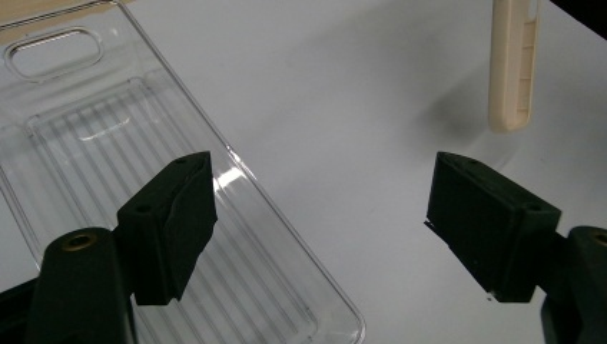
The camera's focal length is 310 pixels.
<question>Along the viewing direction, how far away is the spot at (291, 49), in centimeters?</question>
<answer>31.5 centimetres.</answer>
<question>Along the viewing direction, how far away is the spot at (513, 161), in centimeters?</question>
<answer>31.0 centimetres.</answer>
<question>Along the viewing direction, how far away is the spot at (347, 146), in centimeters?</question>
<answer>27.7 centimetres.</answer>
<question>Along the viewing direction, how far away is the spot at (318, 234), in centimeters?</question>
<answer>23.8 centimetres.</answer>
